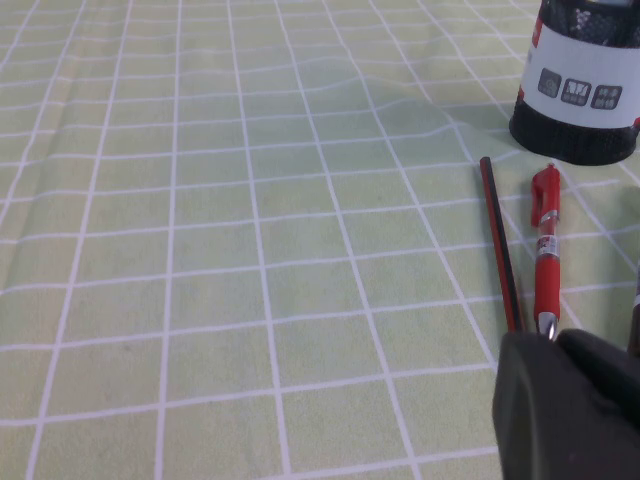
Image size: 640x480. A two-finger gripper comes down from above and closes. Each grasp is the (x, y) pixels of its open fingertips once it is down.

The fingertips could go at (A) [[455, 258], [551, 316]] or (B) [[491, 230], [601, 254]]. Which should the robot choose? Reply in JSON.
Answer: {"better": "B", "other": "finger_hits_object"}

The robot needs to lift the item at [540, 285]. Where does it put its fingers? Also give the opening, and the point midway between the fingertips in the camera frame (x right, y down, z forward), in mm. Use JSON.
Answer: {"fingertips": [[512, 236], [577, 246]], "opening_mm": 33, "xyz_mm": [124, -4, 328]}

